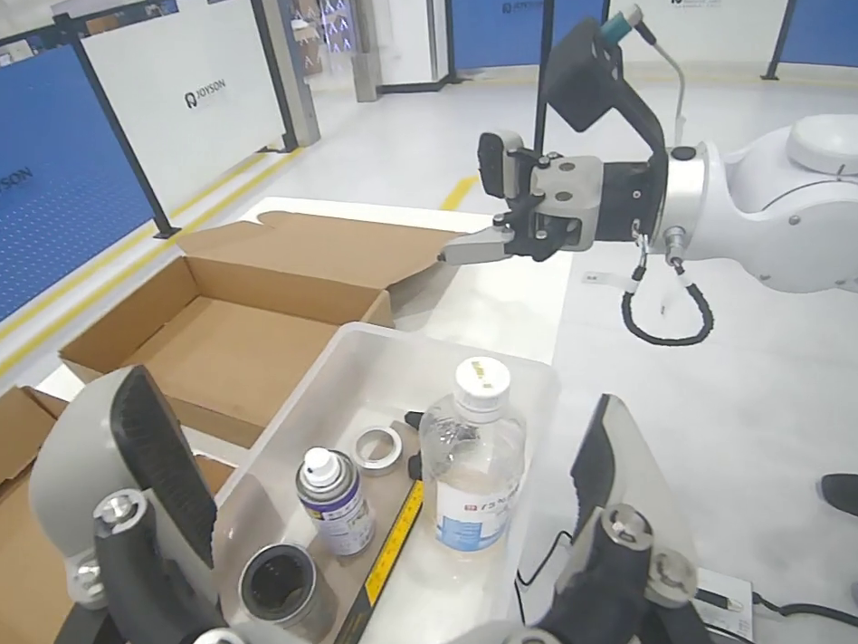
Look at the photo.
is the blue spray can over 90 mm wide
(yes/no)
no
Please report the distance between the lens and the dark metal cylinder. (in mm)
283
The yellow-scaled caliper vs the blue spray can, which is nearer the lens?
blue spray can
